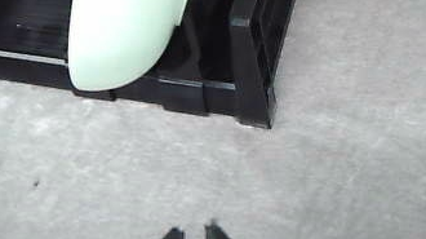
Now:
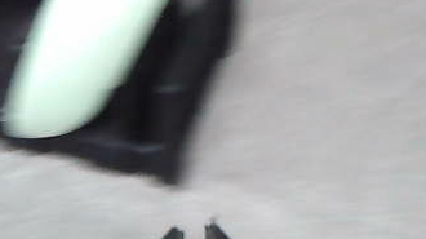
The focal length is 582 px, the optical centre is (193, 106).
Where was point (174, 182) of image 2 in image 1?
[266, 117]
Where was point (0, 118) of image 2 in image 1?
[68, 65]
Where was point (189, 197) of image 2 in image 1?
[280, 133]
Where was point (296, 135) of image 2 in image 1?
[401, 49]
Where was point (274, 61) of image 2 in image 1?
out of view
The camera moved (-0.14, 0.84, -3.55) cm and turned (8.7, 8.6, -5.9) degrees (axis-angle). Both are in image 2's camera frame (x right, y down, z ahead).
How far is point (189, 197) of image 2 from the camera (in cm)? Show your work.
Match in image 1: (280, 133)
Lens distortion: small
Corrected for the turn = (280, 133) rotated by (-8.7, -8.6, 5.9) degrees = (185, 227)
Shift in y = 227 - 197 = 30 px
Pixels from centre = 227 - 106 = 121 px
Depth = (focal length × move down - pixels from centre × move ahead) / shift = (582 × 0.84 - 121 × (-3.55)) / 30 = (488.88 - (-429.55)) / 30 = 918.43 / 30 = 30.6 cm
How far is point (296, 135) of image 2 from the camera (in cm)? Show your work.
Match in image 1: (401, 49)
Lens distortion: small
Corrected for the turn = (401, 49) rotated by (-8.7, -8.6, 5.9) degrees = (307, 155)
Shift in y = 155 - 135 = 20 px
Pixels from centre = 155 - 106 = 49 px
Depth = (focal length × move down - pixels from centre × move ahead) / shift = (582 × 0.84 - 49 × (-3.55)) / 20 = (488.88 - (-173.95)) / 20 = 662.83 / 20 = 33.1 cm
